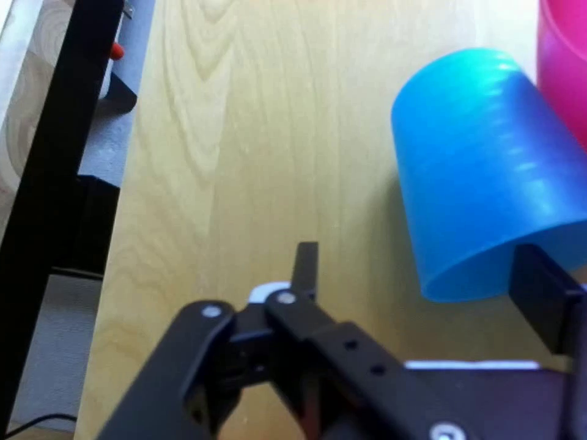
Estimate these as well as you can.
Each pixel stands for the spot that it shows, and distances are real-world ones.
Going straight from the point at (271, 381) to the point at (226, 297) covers 122 mm.
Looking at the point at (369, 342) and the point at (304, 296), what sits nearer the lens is the point at (369, 342).
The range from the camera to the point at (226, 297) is 239 mm.
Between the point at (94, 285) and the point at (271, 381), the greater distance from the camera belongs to the point at (94, 285).
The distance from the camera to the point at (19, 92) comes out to 397 mm.
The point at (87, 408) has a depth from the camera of 253 mm.
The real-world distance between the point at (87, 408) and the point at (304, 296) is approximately 192 mm.
